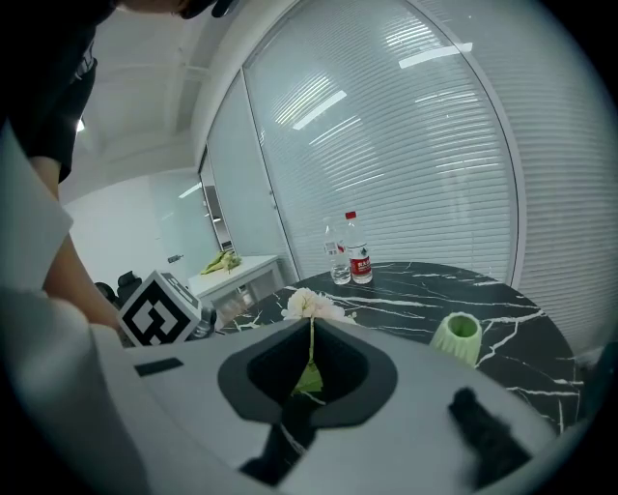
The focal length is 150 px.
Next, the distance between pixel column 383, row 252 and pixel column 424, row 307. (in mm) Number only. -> 348
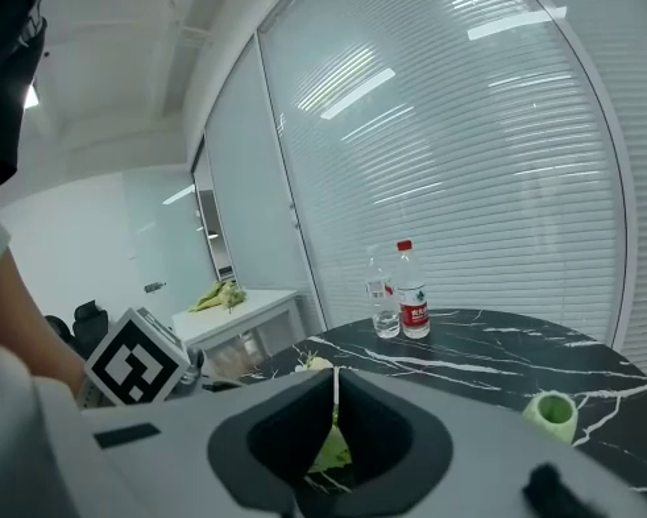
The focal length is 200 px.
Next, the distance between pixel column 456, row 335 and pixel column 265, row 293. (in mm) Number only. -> 1158
